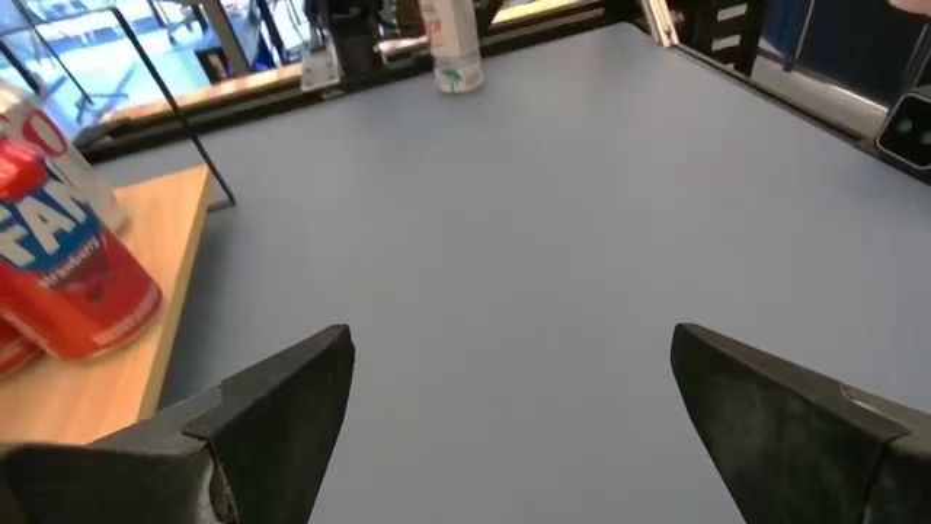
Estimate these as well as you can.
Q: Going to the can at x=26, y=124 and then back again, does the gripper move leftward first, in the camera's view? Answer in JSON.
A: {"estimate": "yes"}
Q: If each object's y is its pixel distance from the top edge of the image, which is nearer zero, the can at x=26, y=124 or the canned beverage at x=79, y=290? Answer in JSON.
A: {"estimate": "the can"}
